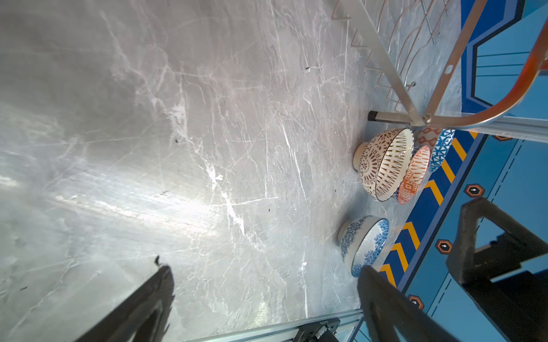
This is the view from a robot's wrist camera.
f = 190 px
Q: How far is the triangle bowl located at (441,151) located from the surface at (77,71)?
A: 0.644 meters.
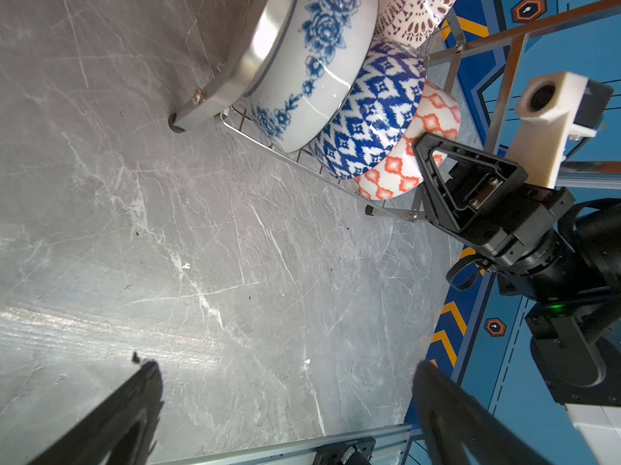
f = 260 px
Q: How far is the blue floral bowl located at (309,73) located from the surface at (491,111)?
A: 0.693 meters.
